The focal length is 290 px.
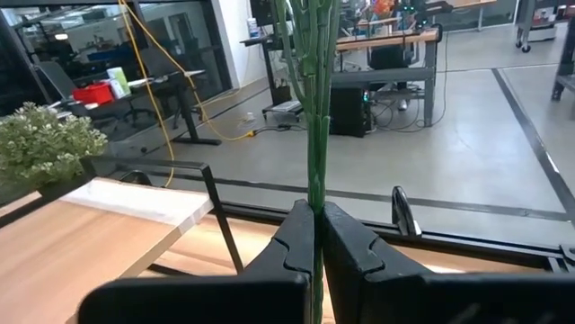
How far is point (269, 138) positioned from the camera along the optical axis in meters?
3.123

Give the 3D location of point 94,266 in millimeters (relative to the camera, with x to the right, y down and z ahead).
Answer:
(-144, 75, 209)

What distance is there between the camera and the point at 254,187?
7.340 feet

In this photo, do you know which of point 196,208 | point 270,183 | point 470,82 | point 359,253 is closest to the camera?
point 359,253

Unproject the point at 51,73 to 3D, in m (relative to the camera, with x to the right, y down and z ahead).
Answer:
(-2.251, -0.829, 2.683)

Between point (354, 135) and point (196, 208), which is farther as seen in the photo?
point (354, 135)

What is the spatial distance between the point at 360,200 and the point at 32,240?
5.753 feet

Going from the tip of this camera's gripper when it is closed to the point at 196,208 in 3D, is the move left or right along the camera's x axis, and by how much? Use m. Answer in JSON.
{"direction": "left", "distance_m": 0.098}

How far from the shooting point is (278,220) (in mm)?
460

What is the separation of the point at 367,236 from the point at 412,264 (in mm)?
15

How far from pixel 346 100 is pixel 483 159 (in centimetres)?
121.9

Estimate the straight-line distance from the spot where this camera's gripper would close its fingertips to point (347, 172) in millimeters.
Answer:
2144

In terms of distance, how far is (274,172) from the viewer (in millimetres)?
2411

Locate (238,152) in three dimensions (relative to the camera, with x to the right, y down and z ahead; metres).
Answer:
(-0.543, -0.099, 2.903)

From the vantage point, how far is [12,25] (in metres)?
2.826

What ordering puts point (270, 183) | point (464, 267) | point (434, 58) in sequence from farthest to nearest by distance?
1. point (434, 58)
2. point (270, 183)
3. point (464, 267)

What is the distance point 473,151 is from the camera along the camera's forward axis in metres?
2.167

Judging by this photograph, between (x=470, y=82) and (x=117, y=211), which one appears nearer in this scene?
(x=117, y=211)

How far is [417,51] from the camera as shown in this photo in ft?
9.255

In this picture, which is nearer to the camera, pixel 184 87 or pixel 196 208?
pixel 196 208

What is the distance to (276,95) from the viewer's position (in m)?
3.724

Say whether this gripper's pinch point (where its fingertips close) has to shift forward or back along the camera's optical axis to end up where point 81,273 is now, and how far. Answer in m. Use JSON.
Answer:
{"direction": "forward", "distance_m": 0.096}

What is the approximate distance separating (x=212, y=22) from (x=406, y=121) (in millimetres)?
3879

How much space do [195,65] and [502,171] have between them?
14.863ft

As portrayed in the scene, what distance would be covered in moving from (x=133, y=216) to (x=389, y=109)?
3194 millimetres

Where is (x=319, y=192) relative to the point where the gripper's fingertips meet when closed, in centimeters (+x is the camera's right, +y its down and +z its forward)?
(-0.2, -0.9, -1.3)

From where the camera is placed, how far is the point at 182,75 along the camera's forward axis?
2.804 m
